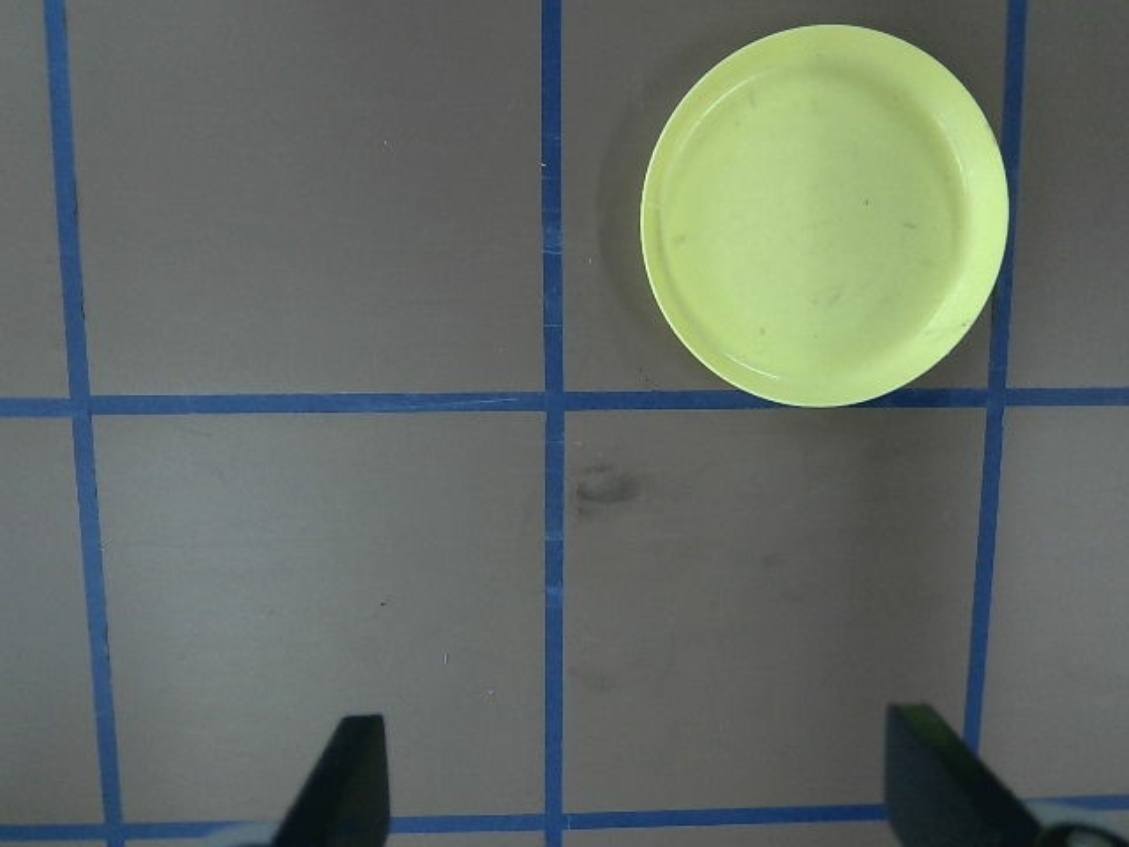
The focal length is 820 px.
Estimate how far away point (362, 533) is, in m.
0.435
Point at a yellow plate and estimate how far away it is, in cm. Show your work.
Location: (824, 189)
Edge pixels: (690, 349), (958, 81)
Apparent span = √((958 − 690)² + (349 − 81)²) = 379 px
Real span ≈ 18.6 cm
Distance = focal length × real span / apparent span = 820 × 18.6 / 379 = 40.2 cm
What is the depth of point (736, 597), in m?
0.447
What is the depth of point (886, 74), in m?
0.405
